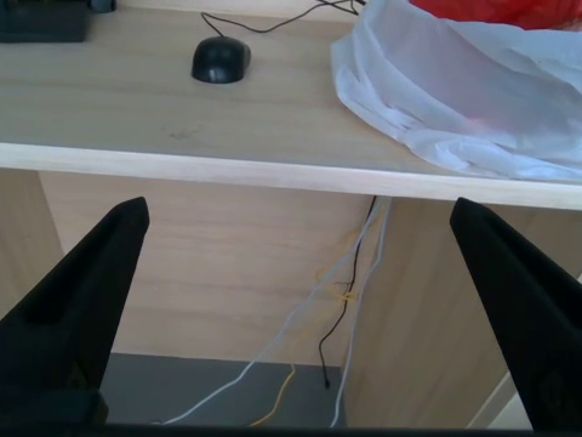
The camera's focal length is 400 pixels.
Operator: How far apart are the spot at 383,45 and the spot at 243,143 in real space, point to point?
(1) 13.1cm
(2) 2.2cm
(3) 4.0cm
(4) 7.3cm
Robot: 1
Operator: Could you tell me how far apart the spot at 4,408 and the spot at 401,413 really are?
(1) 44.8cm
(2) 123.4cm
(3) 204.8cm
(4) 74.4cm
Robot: 4
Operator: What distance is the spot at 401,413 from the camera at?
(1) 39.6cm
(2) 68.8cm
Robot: 2
